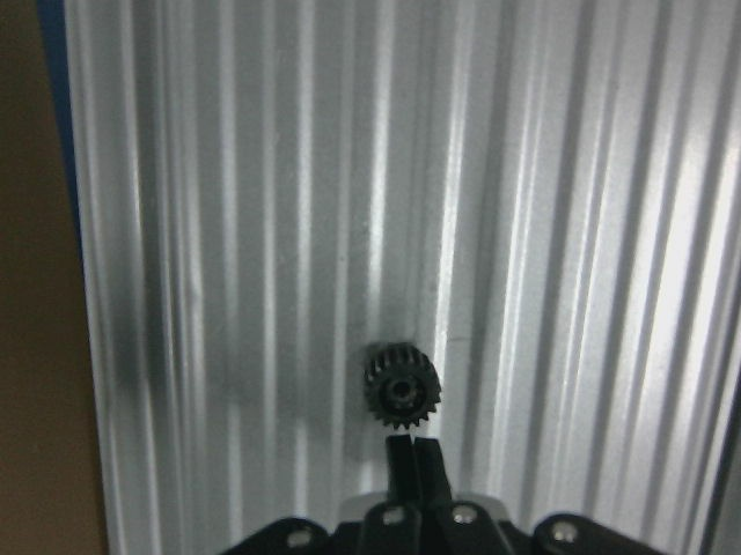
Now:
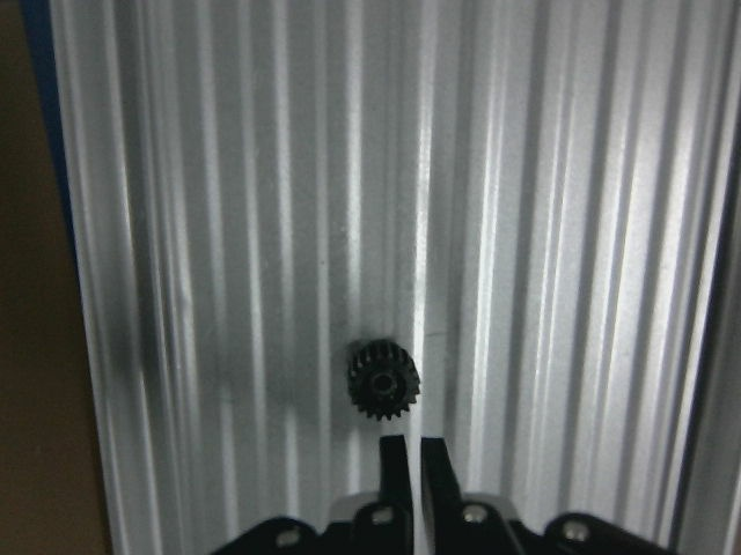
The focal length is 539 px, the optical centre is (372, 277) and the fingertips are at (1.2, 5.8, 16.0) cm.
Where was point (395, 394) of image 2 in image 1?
[414, 402]
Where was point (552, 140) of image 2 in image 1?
[593, 135]
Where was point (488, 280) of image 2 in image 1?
[517, 283]
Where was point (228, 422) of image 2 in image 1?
[236, 424]
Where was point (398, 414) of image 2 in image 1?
[417, 423]
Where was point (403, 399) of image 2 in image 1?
[422, 408]
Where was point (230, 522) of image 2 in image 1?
[234, 529]
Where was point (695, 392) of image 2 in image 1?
[731, 411]
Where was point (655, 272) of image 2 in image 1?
[697, 281]
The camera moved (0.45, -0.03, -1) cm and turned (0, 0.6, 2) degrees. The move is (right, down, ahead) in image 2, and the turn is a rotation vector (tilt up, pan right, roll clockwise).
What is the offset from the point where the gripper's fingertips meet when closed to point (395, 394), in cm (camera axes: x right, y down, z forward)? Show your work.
Same point in image 1: (414, 402)
Lens distortion: small
With the camera's turn undone = (414, 402) rotated by (0, -0.6, -2) degrees = (413, 400)
Shift in x = 413 - 395 = 18 px
Pixels from centre = 413 - 372 = 41 px
Depth = (focal length × move right - pixels from centre × move ahead) / shift = (539 × 0.45 - 41 × (-1)) / 18 = (242.55 - (-41)) / 18 = 283.55 / 18 = 15.8 cm
Right of the camera = (x - centre x) × depth / focal length = (395 - 372) × 15.8 / 539 = 0.7 cm
Down from the camera = (y - centre y) × depth / focal length = (394 - 277) × 15.8 / 539 = 3.4 cm
Offset = (right, down, depth) - fingertips = (0.7, 3.4, 15.8) - (1.2, 5.8, 16.0) = (-0.5, -2.4, -0.2) cm
Between the fingers? no
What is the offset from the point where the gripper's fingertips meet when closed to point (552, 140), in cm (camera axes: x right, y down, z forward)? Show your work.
Same point in image 1: (593, 135)
Lens distortion: small
With the camera's turn undone = (593, 135) rotated by (0, -0.6, -2) degrees = (581, 128)
Shift in x = 581 - 552 = 29 px
Pixels from centre = 581 - 372 = 209 px
Depth = (focal length × move right - pixels from centre × move ahead) / shift = (539 × 0.45 - 209 × (-1)) / 29 = (242.55 - (-209)) / 29 = 451.55 / 29 = 15.6 cm
Right of the camera = (x - centre x) × depth / focal length = (552 - 372) × 15.6 / 539 = 5.2 cm
Down from the camera = (y - centre y) × depth / focal length = (140 - 277) × 15.6 / 539 = -4.0 cm
Offset = (right, down, depth) - fingertips = (5.2, -4.0, 15.6) - (1.2, 5.8, 16.0) = (4.0, -9.8, -0.4) cm
Between the fingers? no
